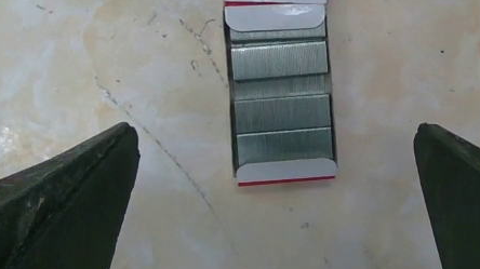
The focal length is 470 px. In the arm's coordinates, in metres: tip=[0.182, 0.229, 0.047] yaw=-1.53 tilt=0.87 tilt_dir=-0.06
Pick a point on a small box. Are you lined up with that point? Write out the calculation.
Small box: at (282, 129)
Spot straight below the gripper: (271, 123)
Error right in the image ≈ 0.005 m
Error up in the image ≈ -0.002 m
Image right, in the arm's axes = (cos(yaw), sin(yaw)) = (cos(-1.53), sin(-1.53)) = (0.041, -0.999)
Image up, in the arm's axes = (-sin(yaw), cos(yaw)) = (0.999, 0.041)
Move = error right * image right + error up * image up = 0.005 * (0.041, -0.999) + (-0.002) * (0.999, 0.041) = (-0.002, -0.005) m
Target = tip + move = (0.182, 0.229) + (-0.002, -0.005) = (0.180, 0.224) m
Length of the move = sqrt((-0.002)^2 + (-0.005)^2) = 0.005 m
Lined up (within 0.02 m)? 0.005 < 0.02, so yes
